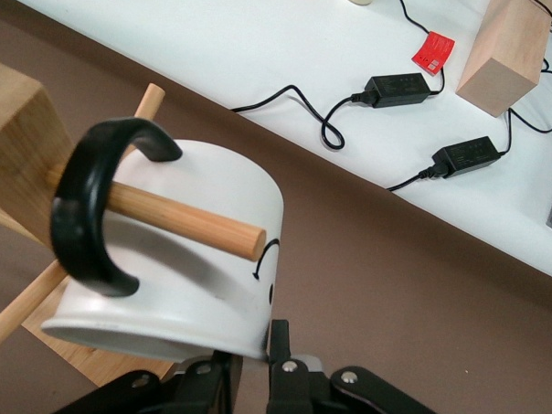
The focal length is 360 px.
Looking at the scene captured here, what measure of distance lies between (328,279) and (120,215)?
1.198ft

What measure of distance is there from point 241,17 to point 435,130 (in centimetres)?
39.3

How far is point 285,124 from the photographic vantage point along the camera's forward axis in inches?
21.67

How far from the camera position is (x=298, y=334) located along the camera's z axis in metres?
0.417

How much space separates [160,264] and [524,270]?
0.592 meters

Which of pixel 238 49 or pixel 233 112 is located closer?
pixel 233 112

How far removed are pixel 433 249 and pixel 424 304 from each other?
0.084 m

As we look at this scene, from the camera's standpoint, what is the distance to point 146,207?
0.342ft

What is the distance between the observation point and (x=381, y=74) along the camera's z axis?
25.22 inches

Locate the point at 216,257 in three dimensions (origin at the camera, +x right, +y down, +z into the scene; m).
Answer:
(-0.021, 0.018, 0.125)

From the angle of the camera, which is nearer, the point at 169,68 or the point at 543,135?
the point at 169,68

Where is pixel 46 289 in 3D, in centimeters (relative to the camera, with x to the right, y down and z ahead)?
(-11.4, 4.1, 17.5)

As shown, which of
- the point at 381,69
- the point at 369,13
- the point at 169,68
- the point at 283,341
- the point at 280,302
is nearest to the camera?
the point at 283,341

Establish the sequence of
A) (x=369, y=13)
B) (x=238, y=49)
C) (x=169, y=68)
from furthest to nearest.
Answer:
1. (x=369, y=13)
2. (x=238, y=49)
3. (x=169, y=68)

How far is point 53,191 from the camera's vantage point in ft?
0.392

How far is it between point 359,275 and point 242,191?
359 mm

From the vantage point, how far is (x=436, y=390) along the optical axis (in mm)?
428

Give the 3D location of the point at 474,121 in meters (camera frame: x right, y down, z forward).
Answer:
(0.372, -0.161, 0.654)

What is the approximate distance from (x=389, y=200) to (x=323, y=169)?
10.9 cm

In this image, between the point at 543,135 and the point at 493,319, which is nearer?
the point at 493,319

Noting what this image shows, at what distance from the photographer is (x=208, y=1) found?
0.612 m

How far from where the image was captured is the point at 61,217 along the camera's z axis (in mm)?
86

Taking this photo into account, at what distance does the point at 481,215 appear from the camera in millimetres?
571
